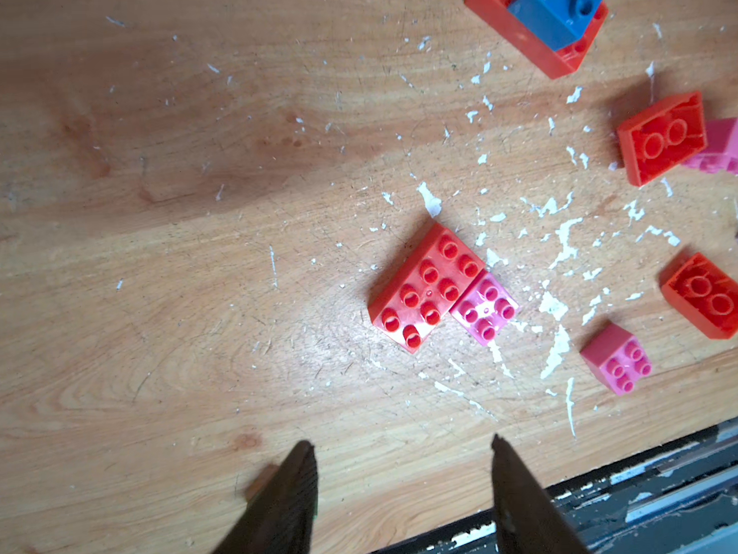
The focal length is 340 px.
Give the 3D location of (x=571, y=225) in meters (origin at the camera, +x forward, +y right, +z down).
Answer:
(0.203, 0.128, -0.031)

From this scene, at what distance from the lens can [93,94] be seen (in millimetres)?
157

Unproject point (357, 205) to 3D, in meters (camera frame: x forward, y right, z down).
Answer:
(0.184, -0.005, -0.037)

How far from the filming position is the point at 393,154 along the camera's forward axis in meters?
0.179

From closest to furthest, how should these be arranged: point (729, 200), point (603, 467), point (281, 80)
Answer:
point (281, 80), point (729, 200), point (603, 467)

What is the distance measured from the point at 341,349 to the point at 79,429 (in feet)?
0.474

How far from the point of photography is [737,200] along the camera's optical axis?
0.703 feet

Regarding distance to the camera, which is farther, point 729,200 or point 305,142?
point 729,200

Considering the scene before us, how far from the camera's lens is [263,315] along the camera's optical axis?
195 mm

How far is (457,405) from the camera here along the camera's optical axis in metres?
0.229

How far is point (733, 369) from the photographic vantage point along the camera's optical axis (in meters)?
0.257

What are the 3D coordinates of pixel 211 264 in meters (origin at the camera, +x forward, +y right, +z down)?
(0.184, -0.081, -0.006)

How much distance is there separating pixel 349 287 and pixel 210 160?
3.62 inches

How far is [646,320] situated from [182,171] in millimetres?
308

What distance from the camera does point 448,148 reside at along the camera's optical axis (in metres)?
0.181

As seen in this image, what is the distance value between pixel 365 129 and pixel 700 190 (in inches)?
9.02

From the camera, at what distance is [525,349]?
0.224 meters

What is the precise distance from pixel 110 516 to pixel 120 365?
3.66 inches

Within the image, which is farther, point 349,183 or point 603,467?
point 603,467

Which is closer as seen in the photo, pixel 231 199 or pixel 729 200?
pixel 231 199

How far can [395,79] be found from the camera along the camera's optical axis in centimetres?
16.9

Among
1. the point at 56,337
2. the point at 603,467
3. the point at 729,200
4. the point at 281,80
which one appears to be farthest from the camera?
the point at 603,467

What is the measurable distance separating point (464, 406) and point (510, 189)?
0.453ft
